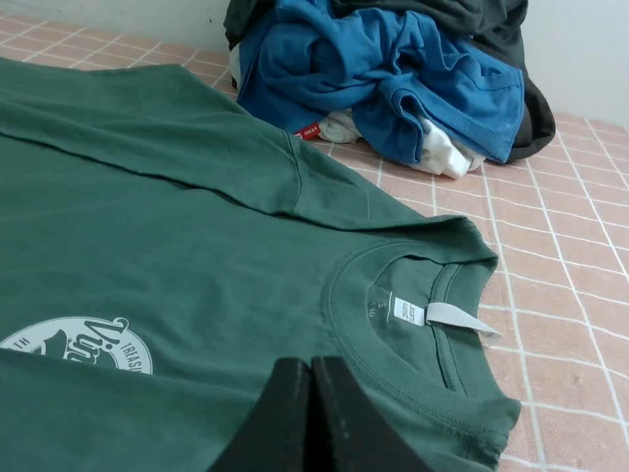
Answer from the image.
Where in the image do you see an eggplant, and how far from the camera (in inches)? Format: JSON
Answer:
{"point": null, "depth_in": null}
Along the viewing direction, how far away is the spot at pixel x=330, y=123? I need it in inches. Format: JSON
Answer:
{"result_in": 21.6}
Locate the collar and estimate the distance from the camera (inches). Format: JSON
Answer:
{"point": [376, 374], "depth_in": 12.3}
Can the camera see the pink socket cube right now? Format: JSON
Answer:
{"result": false}
